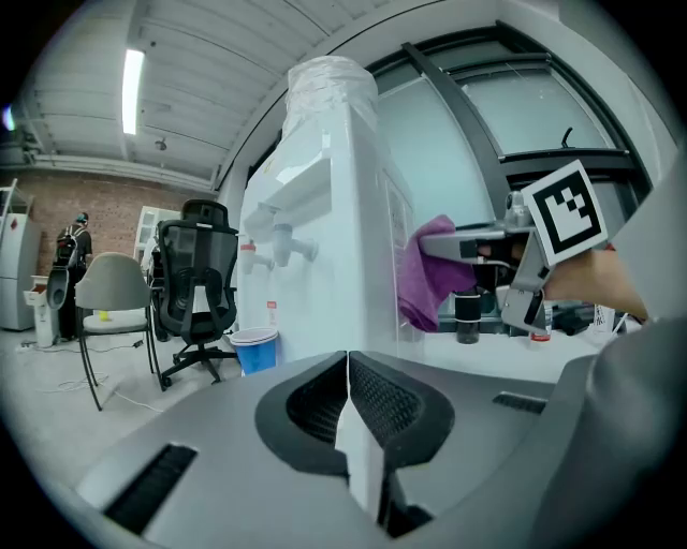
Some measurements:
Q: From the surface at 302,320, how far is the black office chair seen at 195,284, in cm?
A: 92.9
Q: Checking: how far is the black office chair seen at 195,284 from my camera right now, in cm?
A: 71.9
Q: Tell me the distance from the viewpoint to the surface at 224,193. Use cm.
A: 205.5
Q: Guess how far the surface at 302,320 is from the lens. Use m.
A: 0.208
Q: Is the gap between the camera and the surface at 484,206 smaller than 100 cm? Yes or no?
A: yes
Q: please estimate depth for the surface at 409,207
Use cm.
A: 29.9
